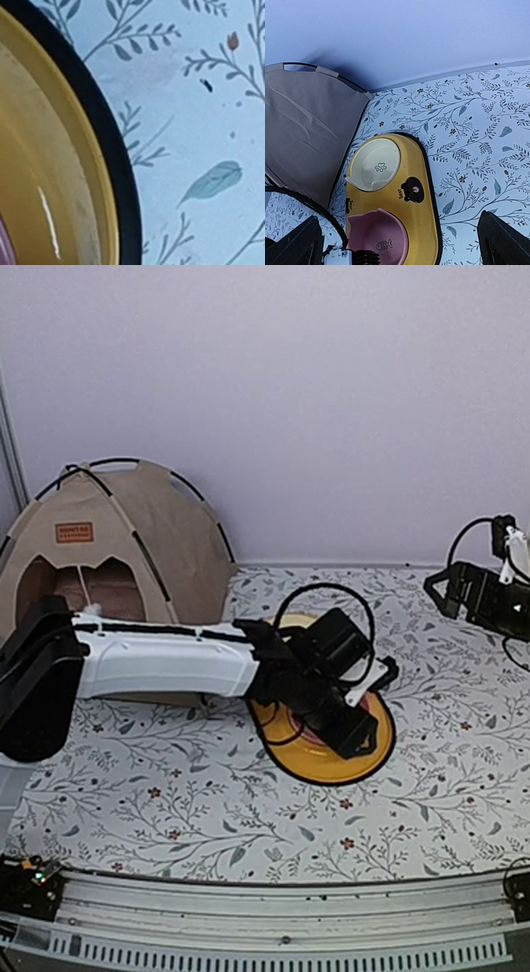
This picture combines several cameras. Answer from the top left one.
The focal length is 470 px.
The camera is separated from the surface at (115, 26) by 15.3 centimetres.
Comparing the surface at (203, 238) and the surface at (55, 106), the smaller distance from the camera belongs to the surface at (55, 106).
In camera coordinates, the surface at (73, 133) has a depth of 14.5 centimetres.
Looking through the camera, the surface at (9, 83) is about 13.0 centimetres away.
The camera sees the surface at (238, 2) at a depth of 17.0 centimetres.
